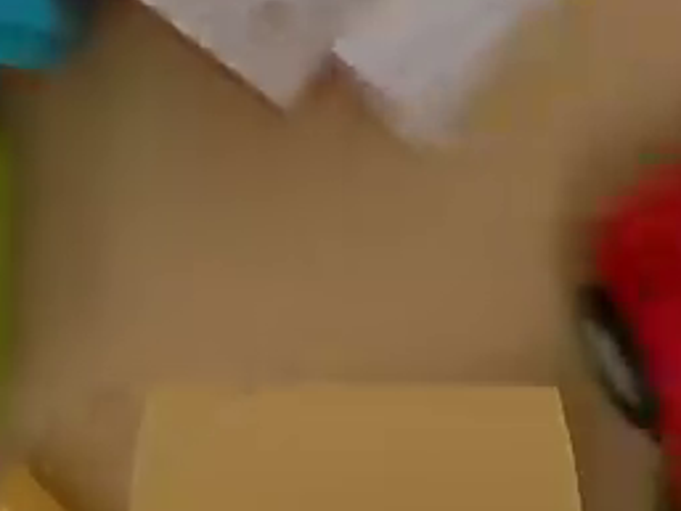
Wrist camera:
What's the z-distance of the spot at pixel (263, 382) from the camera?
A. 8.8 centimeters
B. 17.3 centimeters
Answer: B
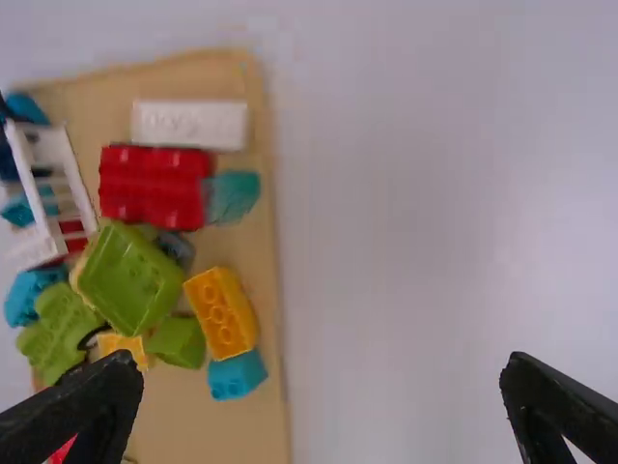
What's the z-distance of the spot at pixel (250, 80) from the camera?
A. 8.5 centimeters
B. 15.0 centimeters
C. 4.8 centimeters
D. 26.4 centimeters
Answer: D
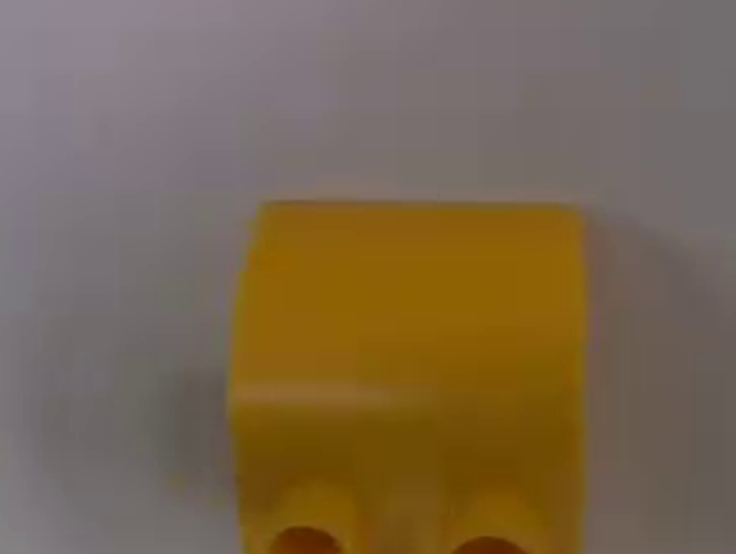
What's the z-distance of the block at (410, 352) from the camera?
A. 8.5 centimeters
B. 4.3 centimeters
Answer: A
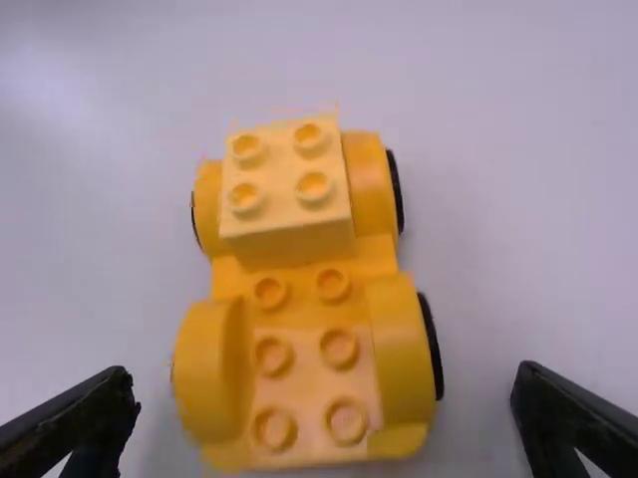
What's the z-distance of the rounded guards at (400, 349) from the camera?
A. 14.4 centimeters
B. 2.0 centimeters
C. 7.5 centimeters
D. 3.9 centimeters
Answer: C
